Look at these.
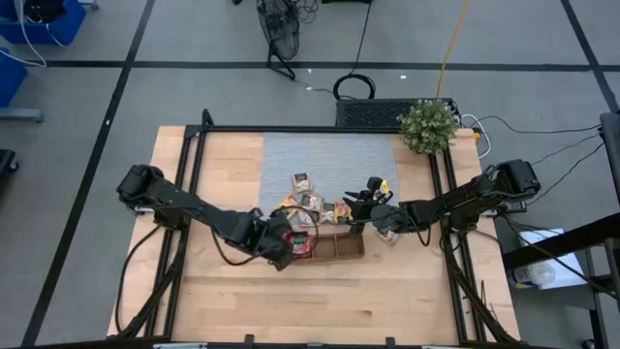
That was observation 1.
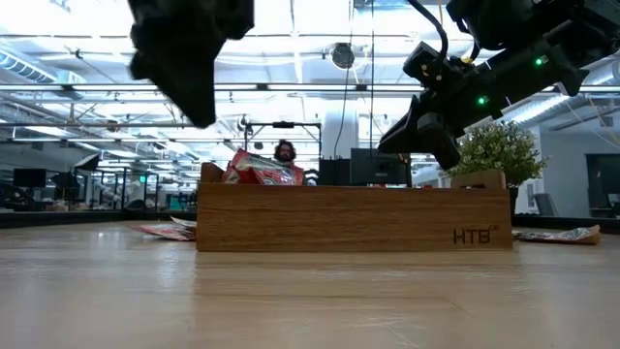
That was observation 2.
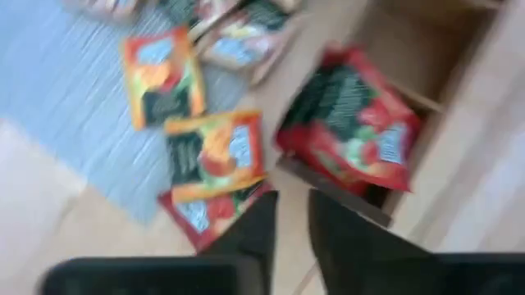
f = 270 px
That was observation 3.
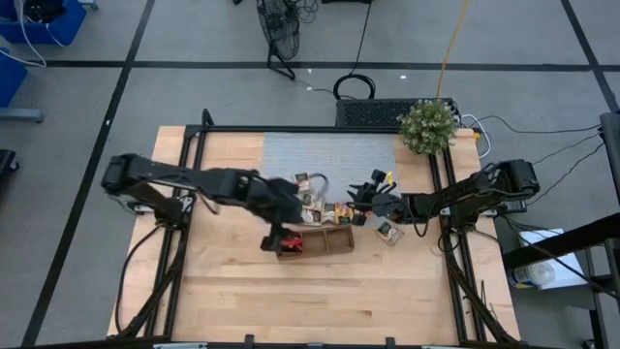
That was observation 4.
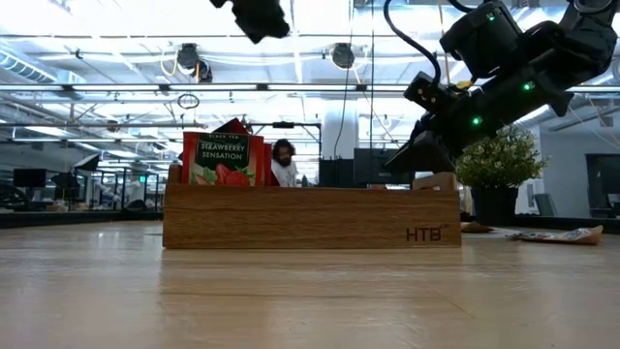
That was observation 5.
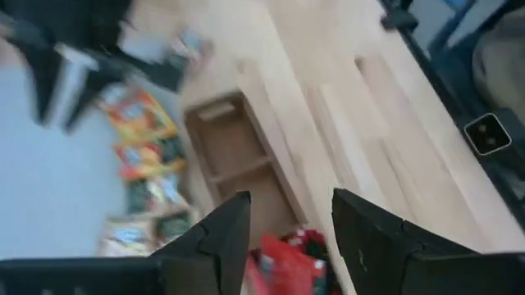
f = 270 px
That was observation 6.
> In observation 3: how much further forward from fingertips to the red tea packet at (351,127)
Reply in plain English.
I'd say 1.8 inches.
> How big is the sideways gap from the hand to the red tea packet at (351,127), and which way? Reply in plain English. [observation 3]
Estimate: 1.5 inches right.
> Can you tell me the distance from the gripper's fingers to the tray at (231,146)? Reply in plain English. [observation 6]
8.7 inches, roughly.
